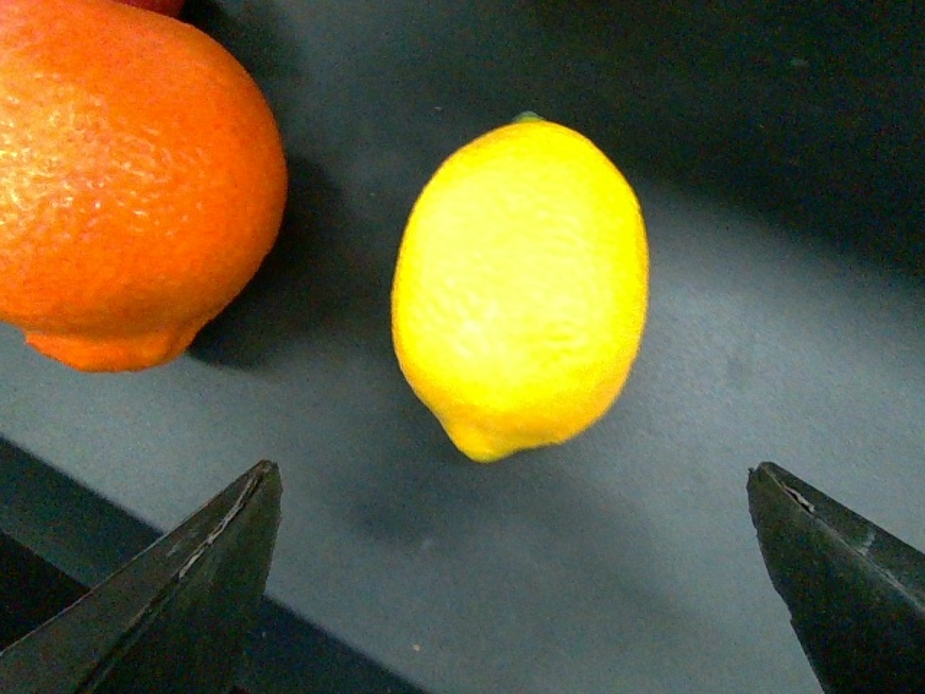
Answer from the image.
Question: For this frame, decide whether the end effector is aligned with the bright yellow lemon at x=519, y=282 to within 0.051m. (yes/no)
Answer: Yes.

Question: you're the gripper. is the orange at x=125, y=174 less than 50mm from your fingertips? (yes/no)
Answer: No.

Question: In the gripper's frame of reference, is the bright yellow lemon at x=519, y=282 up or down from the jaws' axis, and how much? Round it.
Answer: 1in up.

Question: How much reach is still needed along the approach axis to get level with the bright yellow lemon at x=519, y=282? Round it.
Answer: 1in.

